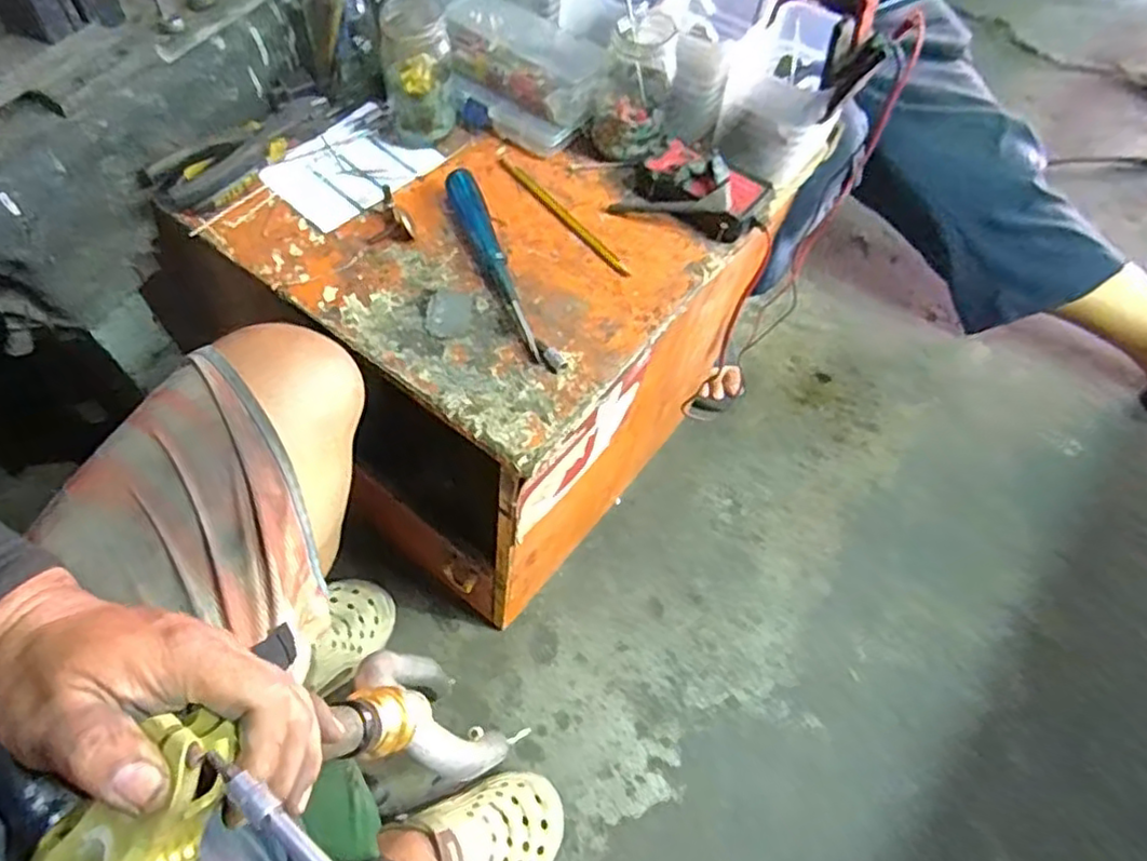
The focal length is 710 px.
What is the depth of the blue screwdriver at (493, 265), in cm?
58.7
